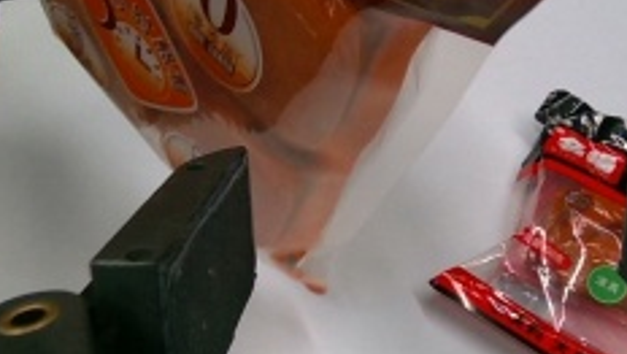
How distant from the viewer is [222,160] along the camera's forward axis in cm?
9.9

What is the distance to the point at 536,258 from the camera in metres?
0.252

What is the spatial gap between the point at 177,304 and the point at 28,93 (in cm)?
35.7

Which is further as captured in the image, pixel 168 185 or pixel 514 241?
pixel 514 241

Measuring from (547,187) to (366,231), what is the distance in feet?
0.301

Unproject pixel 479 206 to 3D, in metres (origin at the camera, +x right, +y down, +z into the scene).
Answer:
(0.087, 0.016, 0.300)

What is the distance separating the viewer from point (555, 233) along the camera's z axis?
258mm

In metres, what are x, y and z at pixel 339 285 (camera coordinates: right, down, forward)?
(0.013, 0.050, 0.276)

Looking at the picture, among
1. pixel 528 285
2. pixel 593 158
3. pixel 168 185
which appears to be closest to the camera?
pixel 168 185

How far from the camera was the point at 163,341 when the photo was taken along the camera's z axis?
7.2 centimetres

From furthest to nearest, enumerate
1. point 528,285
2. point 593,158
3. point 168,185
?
point 593,158
point 528,285
point 168,185

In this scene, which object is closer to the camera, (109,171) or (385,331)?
(385,331)

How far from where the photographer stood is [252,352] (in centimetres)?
25.7

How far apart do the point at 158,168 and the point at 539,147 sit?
0.208 metres

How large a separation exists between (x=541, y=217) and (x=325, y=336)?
0.111 meters

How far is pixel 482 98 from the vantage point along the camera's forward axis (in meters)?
0.356

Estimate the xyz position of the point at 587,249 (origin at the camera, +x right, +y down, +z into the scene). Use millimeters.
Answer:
(123, 33, 251)

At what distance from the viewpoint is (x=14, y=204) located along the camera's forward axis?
32.6cm

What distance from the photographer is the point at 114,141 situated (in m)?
0.351

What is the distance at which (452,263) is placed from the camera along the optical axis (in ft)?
0.912

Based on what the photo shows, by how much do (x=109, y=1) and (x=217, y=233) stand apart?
0.124 metres

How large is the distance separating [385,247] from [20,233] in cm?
18.0

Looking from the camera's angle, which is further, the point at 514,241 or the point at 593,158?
the point at 593,158
